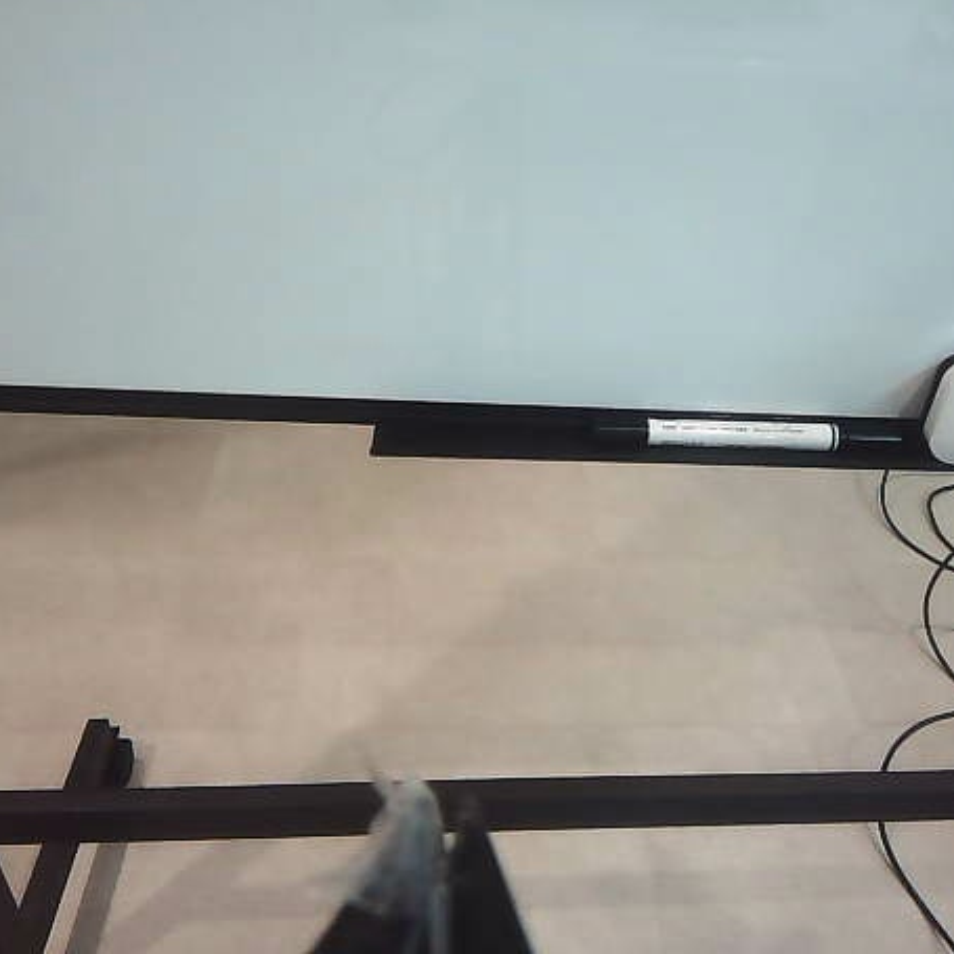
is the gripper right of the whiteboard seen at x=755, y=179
No.

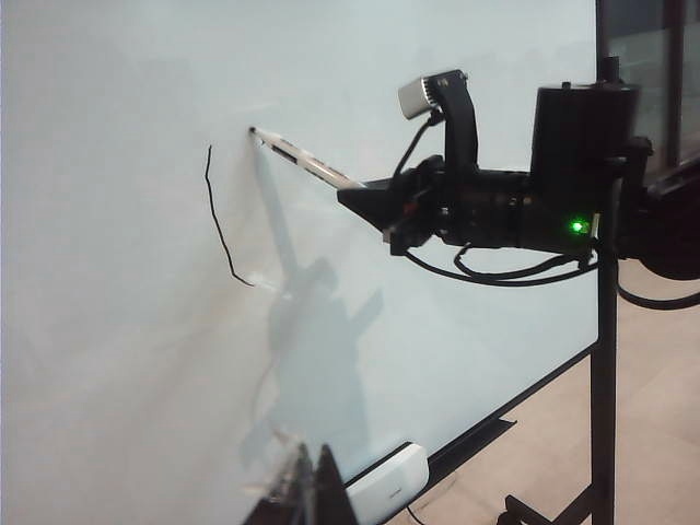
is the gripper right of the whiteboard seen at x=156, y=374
Yes.

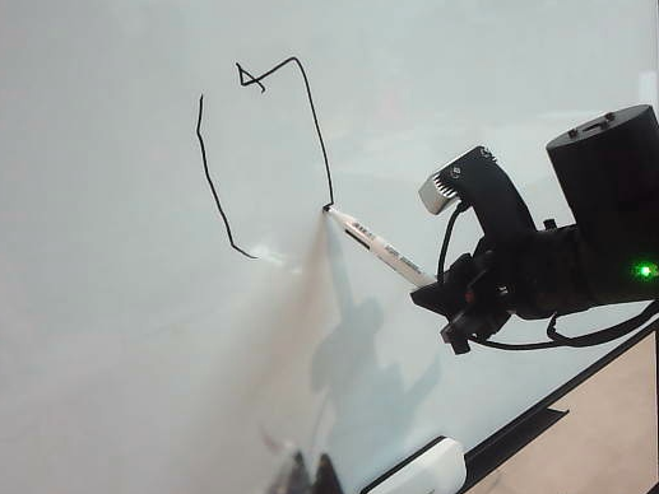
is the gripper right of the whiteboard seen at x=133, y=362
Yes.

